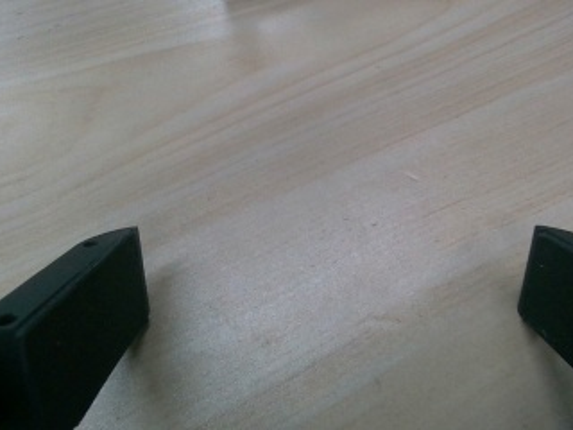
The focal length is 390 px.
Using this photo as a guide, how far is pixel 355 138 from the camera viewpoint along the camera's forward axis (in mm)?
157

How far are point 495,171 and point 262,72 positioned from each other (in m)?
0.105

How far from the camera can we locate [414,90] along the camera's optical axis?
16.6 centimetres

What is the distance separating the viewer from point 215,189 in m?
0.149

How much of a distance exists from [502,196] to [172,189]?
125mm

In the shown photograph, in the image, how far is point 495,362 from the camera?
119mm

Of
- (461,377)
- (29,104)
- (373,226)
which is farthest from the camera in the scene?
(29,104)

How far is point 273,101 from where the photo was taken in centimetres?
16.6

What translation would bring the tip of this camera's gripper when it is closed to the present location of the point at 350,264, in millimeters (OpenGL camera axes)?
(10, -10, -21)

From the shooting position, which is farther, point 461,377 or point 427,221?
point 427,221

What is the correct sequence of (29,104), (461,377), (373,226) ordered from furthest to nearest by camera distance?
(29,104) → (373,226) → (461,377)

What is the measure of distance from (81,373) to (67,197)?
3.79 inches

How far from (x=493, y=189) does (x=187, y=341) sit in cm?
12.3

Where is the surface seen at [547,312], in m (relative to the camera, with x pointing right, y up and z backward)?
(0.060, -0.022, -0.087)

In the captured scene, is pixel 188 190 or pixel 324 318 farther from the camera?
pixel 188 190

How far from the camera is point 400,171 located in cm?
15.0

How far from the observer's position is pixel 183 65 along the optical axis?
175 millimetres

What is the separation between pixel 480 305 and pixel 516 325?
0.040 feet

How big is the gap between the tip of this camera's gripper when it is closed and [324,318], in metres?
0.029

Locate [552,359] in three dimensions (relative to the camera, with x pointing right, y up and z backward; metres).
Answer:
(0.083, -0.045, -0.118)

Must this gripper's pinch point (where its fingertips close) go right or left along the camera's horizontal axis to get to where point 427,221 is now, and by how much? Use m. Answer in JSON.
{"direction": "right", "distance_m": 0.040}

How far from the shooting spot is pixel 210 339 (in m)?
0.124

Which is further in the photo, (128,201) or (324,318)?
(128,201)

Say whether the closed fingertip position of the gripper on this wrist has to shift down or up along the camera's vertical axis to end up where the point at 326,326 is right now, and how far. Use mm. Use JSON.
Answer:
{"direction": "down", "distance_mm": 29}

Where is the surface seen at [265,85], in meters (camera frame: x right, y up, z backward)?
(-0.009, 0.056, -0.169)

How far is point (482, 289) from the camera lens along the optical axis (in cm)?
12.9

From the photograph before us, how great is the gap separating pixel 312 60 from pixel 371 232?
86 mm
